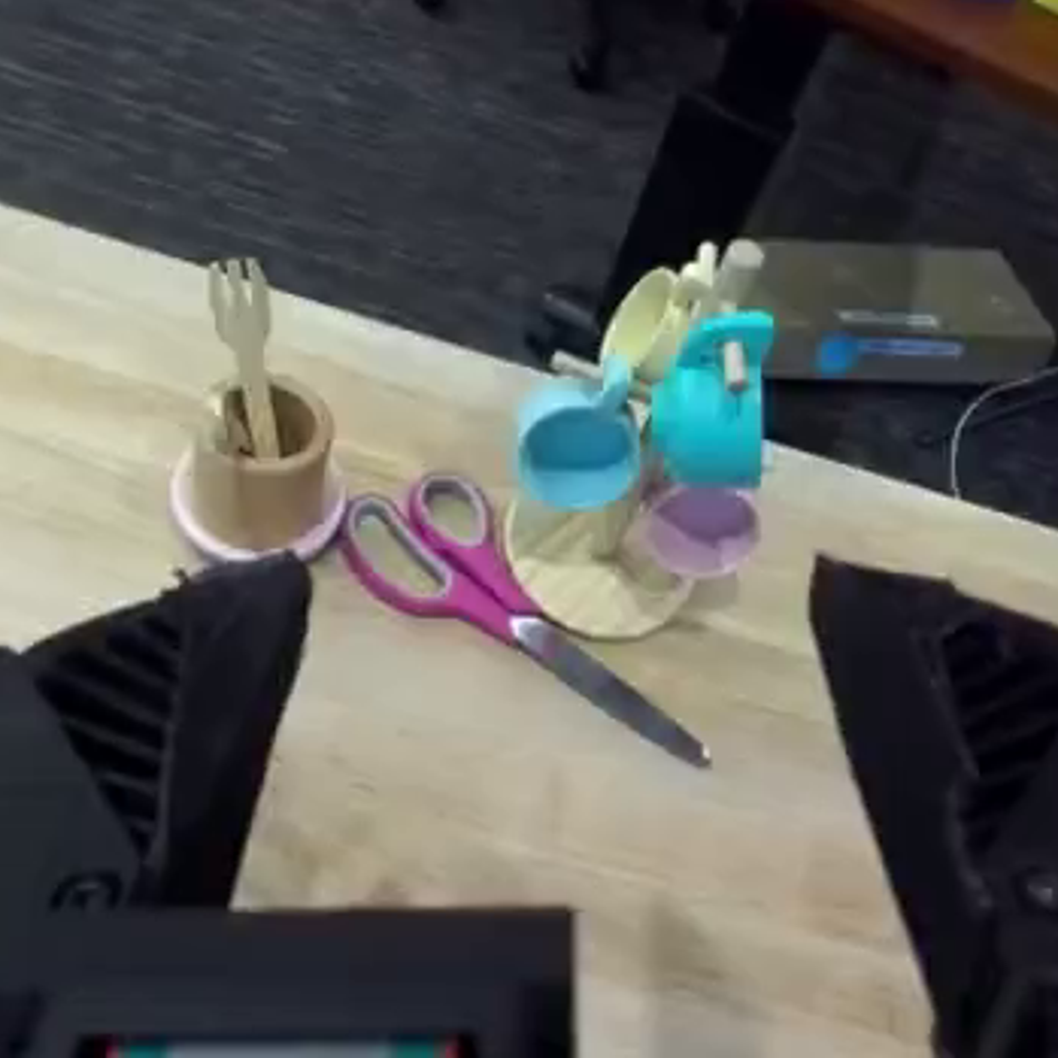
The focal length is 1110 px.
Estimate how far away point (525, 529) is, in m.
0.548
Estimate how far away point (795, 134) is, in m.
2.169
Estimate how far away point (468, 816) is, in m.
0.471
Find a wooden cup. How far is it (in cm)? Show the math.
Location: (256, 495)
Endpoints: (195, 457), (325, 468)
Size in the image = sqrt((325 - 195)**2 + (468 - 457)**2) = 130 px
Physical size ~ 5.4 cm
Depth = focal length * physical size / size in the image = 1110 * 5.4 / 130 = 46.1 cm
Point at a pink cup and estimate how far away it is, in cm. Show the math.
Location: (701, 522)
Endpoints: (644, 532), (756, 532)
Size in the image = 756 - 644 = 112 px
Physical size ~ 5.2 cm
Depth = focal length * physical size / size in the image = 1110 * 5.2 / 112 = 51.5 cm
